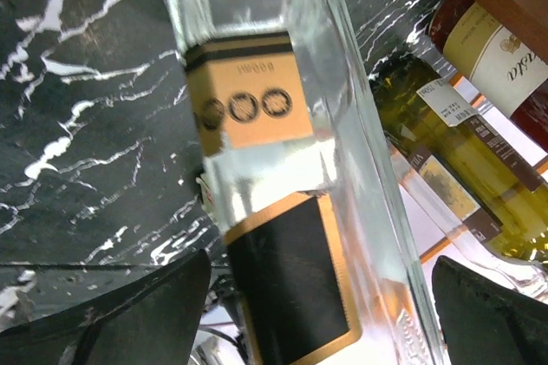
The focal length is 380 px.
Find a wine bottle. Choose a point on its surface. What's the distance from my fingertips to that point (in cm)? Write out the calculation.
Where the fingertips would meet: at (317, 252), depth ≈ 14.9 cm
Wine bottle: at (490, 186), depth ≈ 30.2 cm
Ahead = object depth − fingertip depth = 30.2 − 14.9 = 15.3 cm
Right of the fingertips ≈ 13.7 cm
Down from the fingertips ≈ -3.4 cm
Straight-line distance = √(ahead² + right² + down²) = √(15.3² + 13.7² + (-3.4)²) = 20.8 cm
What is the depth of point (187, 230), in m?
0.345
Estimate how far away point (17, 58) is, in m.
0.137
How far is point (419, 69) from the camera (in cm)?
33.4
